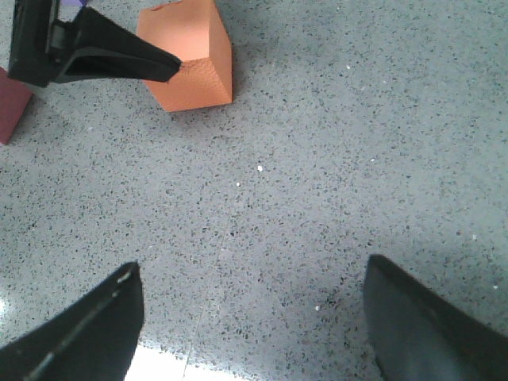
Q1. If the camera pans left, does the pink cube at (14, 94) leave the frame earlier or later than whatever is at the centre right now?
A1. later

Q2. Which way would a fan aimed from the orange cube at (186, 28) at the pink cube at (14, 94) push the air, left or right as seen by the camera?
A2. left

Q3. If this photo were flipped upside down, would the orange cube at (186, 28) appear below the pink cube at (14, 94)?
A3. yes

